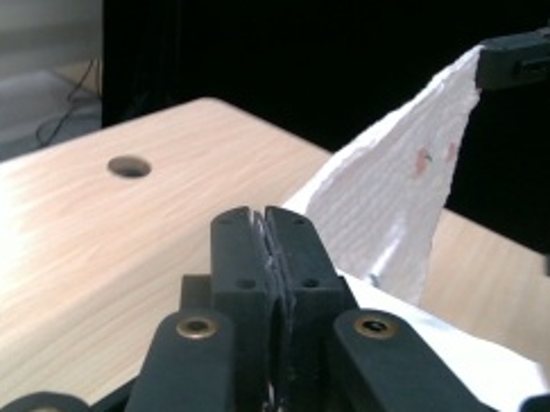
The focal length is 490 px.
Operator: Who's farther from the camera here, the point at (x=166, y=363) or the point at (x=302, y=87)? Reply in plain English.
Robot: The point at (x=302, y=87) sits farther back.
Operator: Distance of the point at (x=281, y=136) from the lens? Reply in plain English.
Robot: About 27.9 in from the camera.
Operator: For this image, determine the depth of the point at (x=234, y=35). Reply in plain English.
Robot: Roughly 52.0 in from the viewpoint.
Operator: Please tell me the depth of the point at (x=100, y=202) as seen from the camera. Reply in plain English.
Robot: I'd estimate 18.9 in.
Operator: Let me know the depth of the point at (x=363, y=84). Reply in plain English.
Robot: The point at (x=363, y=84) sits about 47.1 in away.
Operator: Check whether the distance from the camera to the point at (x=5, y=103) is below 30 in. Write 1 for yes and 0 for no.
Robot: 0
